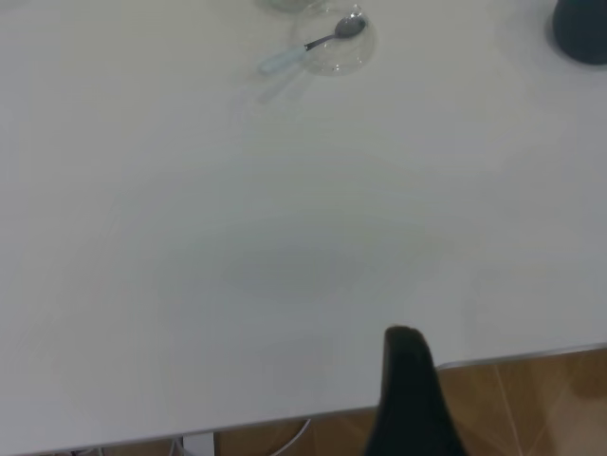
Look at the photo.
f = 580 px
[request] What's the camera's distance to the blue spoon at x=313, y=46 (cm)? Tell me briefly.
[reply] The distance between the lens and the blue spoon at x=313, y=46 is 61.0 cm.
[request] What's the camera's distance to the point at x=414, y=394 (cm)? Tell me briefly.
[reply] The distance between the lens and the point at x=414, y=394 is 9.4 cm.
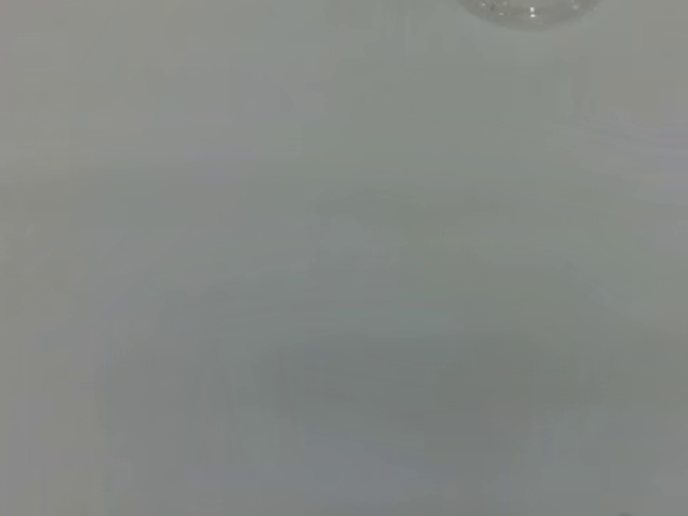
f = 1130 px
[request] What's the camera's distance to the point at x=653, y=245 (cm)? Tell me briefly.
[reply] The distance between the lens and the point at x=653, y=245 is 53.3 cm.
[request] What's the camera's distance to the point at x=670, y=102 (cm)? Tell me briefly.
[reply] The distance between the lens and the point at x=670, y=102 is 57.1 cm.
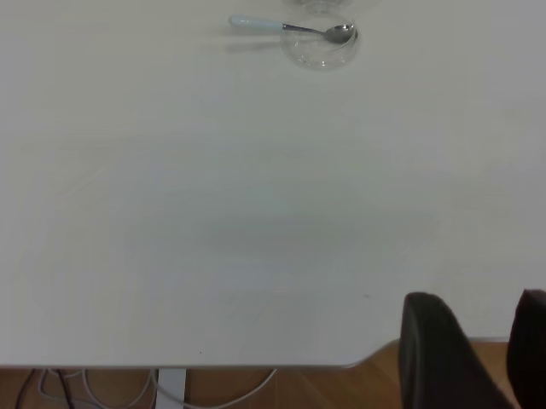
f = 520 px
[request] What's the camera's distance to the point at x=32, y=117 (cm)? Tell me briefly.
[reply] The distance between the lens and the point at x=32, y=117 is 55.5 cm.
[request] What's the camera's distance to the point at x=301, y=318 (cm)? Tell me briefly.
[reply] The distance between the lens and the point at x=301, y=318 is 47.7 cm.
